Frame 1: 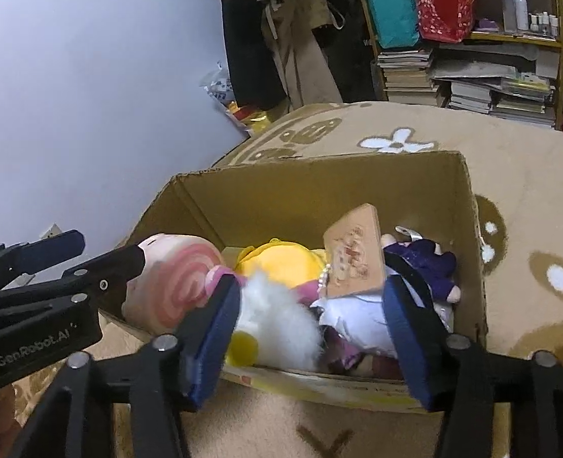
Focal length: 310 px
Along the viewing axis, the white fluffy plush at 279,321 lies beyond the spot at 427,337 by 6.1 centimetres.
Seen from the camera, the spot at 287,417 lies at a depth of 20.6 centimetres.
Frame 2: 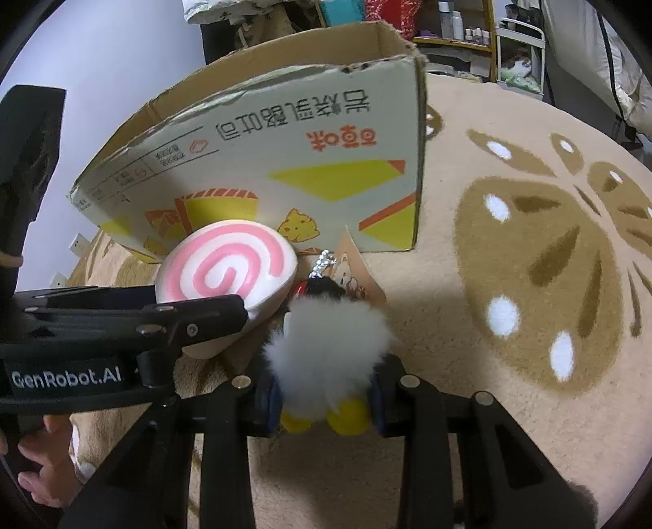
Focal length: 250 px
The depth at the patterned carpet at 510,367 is 9.5 centimetres.
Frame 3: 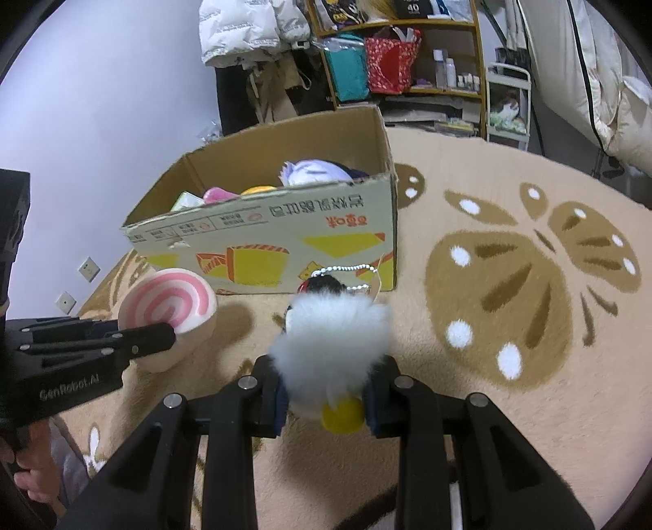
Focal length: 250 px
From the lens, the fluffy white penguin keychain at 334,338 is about 8.3 centimetres away.
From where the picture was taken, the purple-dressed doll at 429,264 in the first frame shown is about 19.0 centimetres away.
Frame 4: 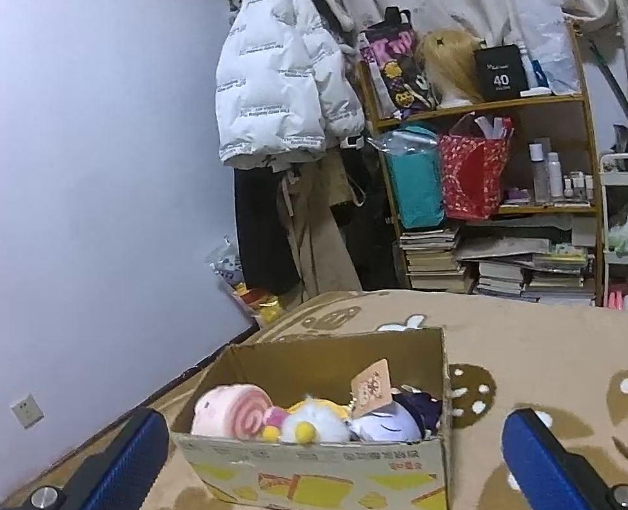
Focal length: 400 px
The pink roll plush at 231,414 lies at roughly 32.3 centimetres from the camera.
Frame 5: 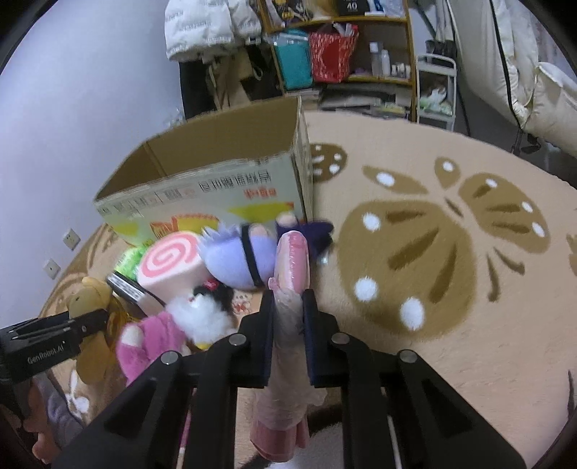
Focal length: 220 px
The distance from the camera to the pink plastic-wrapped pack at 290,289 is 11.1 centimetres.
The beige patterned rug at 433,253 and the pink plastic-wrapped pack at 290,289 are 16.0 centimetres apart.
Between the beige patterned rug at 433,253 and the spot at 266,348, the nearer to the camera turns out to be the spot at 266,348.
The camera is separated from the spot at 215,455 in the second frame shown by 4.3 centimetres.
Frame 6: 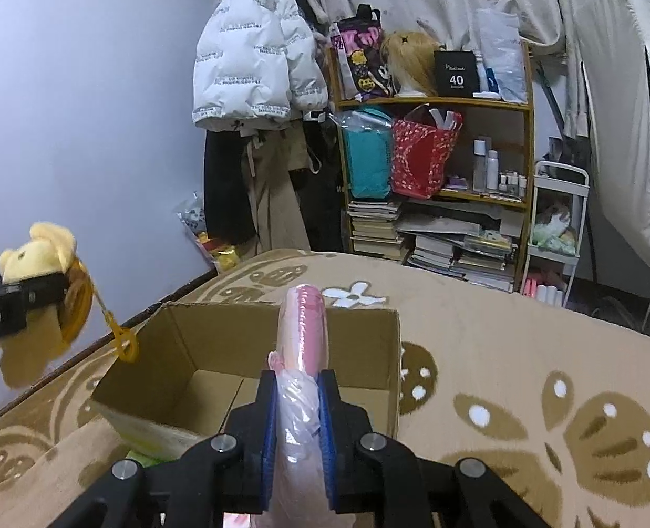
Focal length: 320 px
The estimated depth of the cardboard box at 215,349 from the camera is 34.1 centimetres.
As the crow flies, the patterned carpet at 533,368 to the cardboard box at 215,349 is 38.9 centimetres.
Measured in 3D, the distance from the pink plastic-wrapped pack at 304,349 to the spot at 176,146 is 134.3 centimetres.
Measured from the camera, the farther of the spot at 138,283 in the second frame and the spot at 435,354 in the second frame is the spot at 138,283 in the second frame.
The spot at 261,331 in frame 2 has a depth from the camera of 14.0 centimetres.
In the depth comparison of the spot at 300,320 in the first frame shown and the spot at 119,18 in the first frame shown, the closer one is the spot at 300,320 in the first frame shown.
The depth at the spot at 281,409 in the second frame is 7.3 centimetres.
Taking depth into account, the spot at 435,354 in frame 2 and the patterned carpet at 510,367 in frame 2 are 4.3 centimetres apart.
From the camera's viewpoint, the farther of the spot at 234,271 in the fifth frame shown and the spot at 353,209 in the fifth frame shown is the spot at 353,209 in the fifth frame shown.
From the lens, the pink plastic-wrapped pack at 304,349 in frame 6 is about 11.9 centimetres away.
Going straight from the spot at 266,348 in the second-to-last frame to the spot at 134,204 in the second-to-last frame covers 19.0 centimetres.
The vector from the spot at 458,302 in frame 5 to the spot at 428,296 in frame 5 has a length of 3.2 centimetres.
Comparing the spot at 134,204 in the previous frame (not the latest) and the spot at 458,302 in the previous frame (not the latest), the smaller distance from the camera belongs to the spot at 458,302 in the previous frame (not the latest).
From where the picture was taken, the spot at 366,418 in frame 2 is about 7.5 centimetres away.
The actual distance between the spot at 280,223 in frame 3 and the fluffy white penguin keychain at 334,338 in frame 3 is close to 9.6 centimetres.
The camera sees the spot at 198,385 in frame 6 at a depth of 34.8 centimetres.
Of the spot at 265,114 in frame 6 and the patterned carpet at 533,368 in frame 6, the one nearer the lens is the patterned carpet at 533,368 in frame 6.
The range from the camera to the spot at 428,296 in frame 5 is 16.1 centimetres.
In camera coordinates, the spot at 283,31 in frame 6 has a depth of 86.7 centimetres.
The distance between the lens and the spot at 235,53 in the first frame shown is 100.2 centimetres.
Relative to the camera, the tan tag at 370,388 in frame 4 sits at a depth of 31.5 centimetres.
